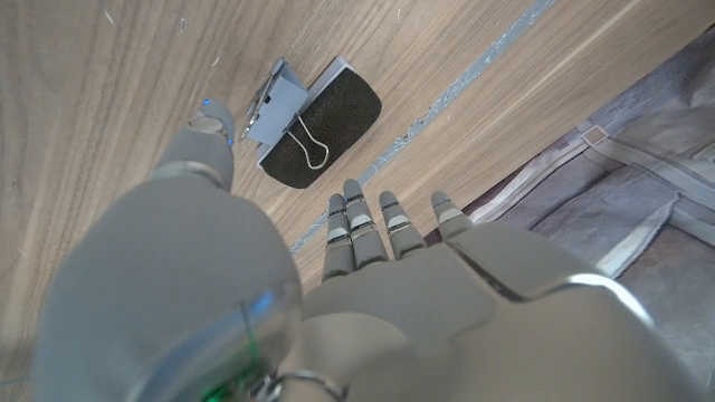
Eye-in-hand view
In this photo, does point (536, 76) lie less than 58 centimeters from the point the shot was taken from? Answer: yes
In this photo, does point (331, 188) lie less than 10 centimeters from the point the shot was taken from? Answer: no
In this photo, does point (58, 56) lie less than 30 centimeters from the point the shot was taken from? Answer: yes
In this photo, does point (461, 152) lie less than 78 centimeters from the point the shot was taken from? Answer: yes
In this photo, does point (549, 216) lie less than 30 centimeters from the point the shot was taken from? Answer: no
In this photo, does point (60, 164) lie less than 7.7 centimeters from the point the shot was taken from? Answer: no
